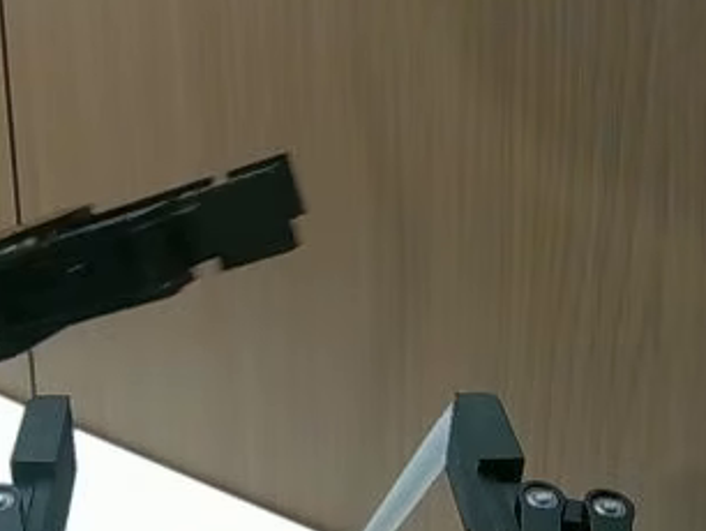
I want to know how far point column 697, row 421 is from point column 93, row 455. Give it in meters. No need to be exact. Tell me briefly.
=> Roughly 0.39 m.
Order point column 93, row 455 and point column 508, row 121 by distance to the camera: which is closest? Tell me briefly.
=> Point column 508, row 121.
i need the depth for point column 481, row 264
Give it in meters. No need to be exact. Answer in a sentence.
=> I'd say 0.43 m.
